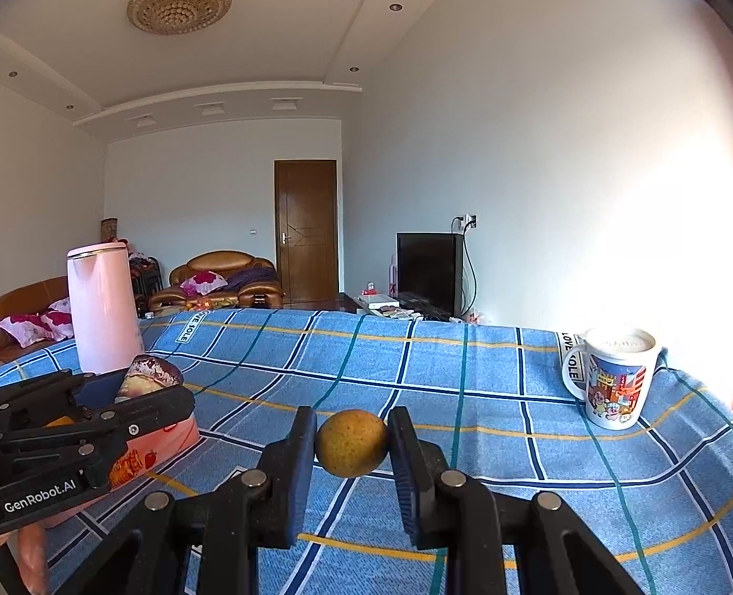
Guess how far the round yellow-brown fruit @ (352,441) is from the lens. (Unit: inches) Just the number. 4.0
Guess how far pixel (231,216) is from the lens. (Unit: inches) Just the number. 160.4
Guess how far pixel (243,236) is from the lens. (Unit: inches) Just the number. 164.4
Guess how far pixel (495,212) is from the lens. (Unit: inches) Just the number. 59.8
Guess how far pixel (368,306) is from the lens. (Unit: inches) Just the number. 91.1
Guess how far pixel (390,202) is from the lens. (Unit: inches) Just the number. 113.0
